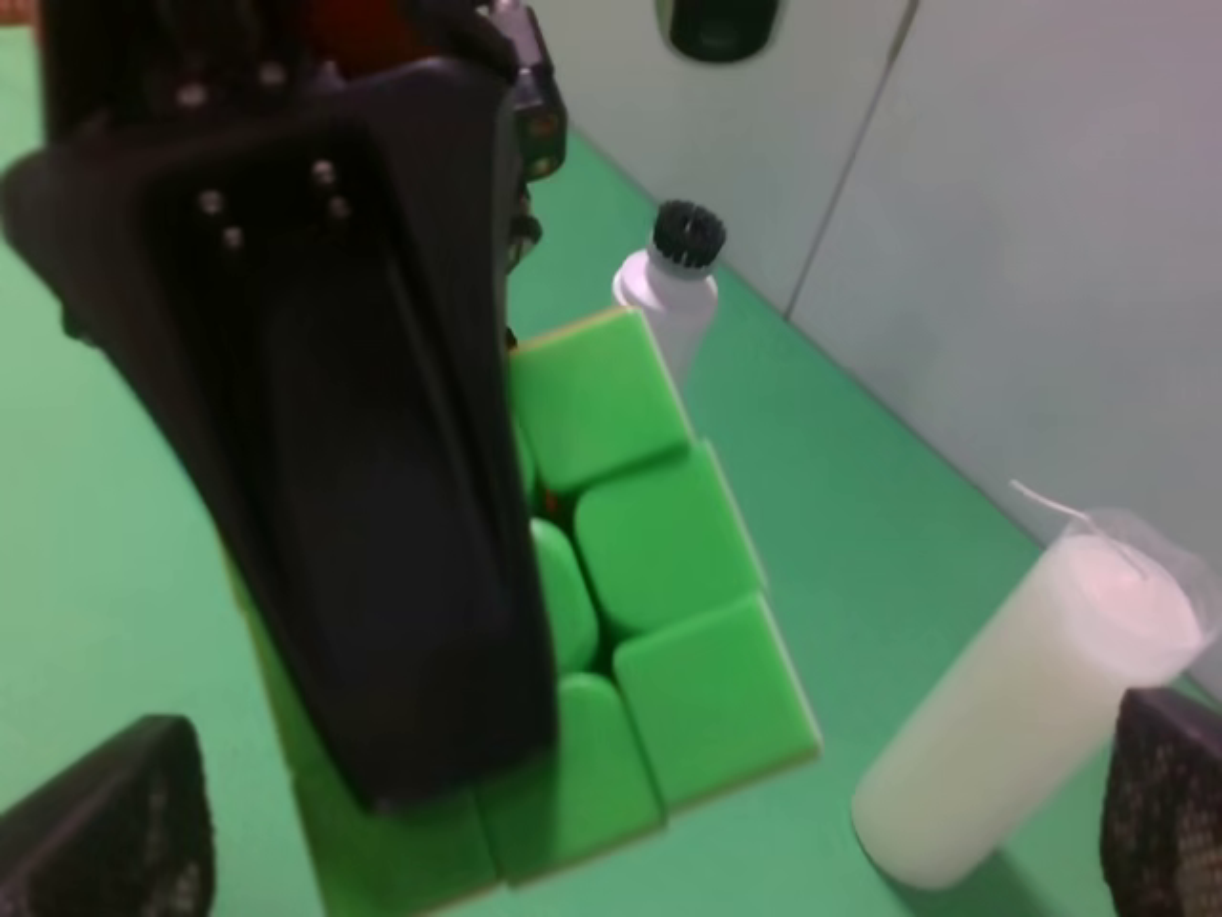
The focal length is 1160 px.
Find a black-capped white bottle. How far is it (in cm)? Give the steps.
Position in the image: (669, 287)
Opposite edges: (621, 267), (715, 308)
Span in the image = sqrt((715 - 621)^2 + (308 - 267)^2) = 103 px
Real span: about 3.9 cm
Depth = focal length * real span / span in the image = 1160 * 3.9 / 103 = 43.9 cm
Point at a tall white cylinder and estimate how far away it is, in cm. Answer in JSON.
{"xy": [1022, 717], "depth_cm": 33.9}
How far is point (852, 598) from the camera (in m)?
0.519
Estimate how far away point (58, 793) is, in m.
0.096
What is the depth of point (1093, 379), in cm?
51.8
